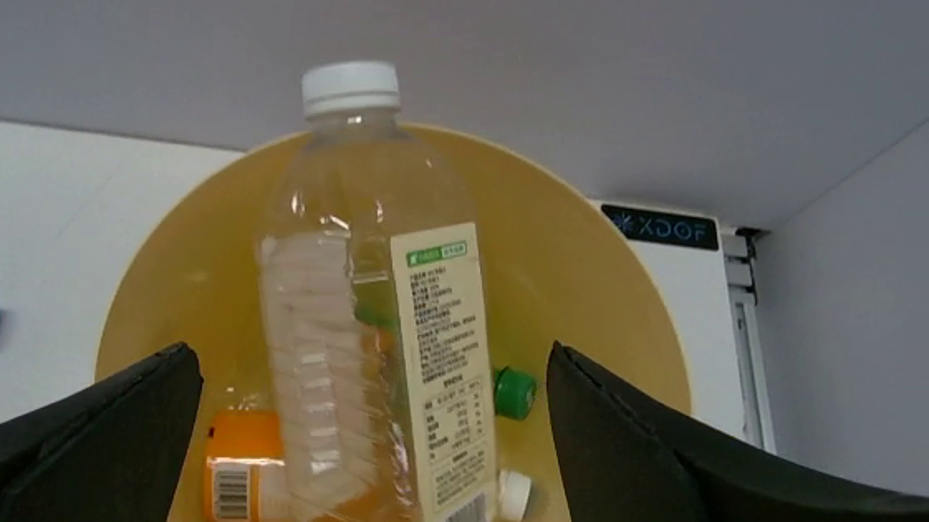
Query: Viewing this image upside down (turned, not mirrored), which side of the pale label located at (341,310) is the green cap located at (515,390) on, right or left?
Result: left
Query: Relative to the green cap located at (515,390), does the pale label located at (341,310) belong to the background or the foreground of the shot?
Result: the foreground
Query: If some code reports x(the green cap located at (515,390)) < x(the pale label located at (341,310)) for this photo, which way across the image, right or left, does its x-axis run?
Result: left
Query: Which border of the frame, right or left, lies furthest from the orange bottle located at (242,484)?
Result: right
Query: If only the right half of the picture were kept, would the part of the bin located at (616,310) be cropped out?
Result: no
